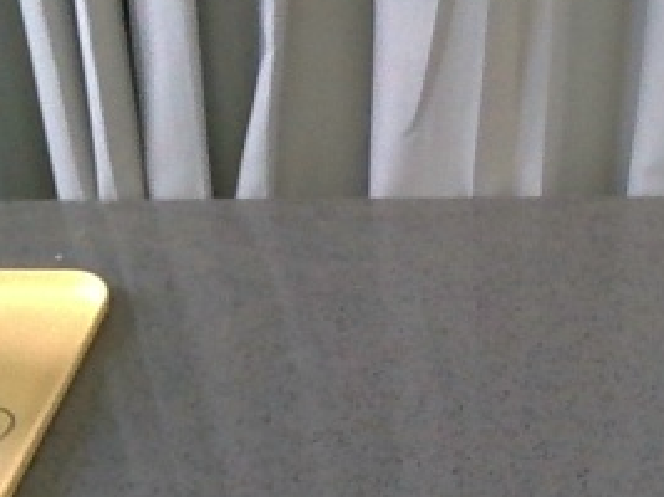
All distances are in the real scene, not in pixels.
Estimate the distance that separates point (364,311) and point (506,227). 5.4 in
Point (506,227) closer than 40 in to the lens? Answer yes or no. yes
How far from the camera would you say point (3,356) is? 22.0 in
